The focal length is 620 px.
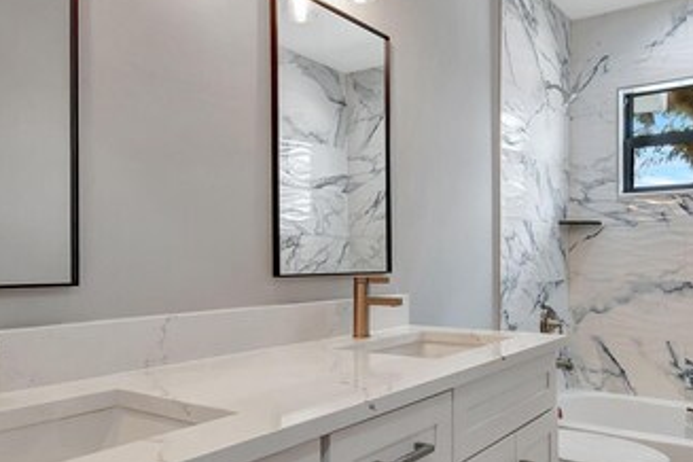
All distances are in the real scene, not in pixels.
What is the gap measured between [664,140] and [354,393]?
281cm

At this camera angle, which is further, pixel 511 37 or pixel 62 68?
pixel 511 37

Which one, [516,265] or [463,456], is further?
[516,265]

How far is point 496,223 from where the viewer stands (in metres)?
2.64

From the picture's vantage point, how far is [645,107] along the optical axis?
324 cm

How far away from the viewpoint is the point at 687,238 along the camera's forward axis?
9.83 feet

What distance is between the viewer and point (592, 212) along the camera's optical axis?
3324 mm

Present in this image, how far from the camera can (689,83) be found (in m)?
3.06

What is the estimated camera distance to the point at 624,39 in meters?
3.27

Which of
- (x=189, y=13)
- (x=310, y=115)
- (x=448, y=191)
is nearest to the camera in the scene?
(x=189, y=13)

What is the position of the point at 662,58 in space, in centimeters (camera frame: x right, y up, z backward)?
(166, 90, -313)

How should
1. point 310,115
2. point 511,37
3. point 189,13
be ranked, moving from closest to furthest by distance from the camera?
point 189,13 < point 310,115 < point 511,37

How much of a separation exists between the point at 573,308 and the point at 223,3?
2.59m

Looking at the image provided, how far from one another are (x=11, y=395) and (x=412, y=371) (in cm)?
70

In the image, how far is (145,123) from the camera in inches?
53.3

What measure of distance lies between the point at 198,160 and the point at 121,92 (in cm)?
22

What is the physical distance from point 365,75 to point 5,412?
53.4 inches

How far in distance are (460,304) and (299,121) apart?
1075 mm

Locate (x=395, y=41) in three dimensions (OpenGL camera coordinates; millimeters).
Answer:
(173, 636, -2096)

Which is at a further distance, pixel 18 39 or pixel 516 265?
pixel 516 265

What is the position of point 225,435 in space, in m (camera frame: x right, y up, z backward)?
(-0.15, -0.26, -0.78)

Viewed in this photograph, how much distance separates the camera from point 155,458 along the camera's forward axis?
700mm

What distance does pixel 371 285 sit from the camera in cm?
197
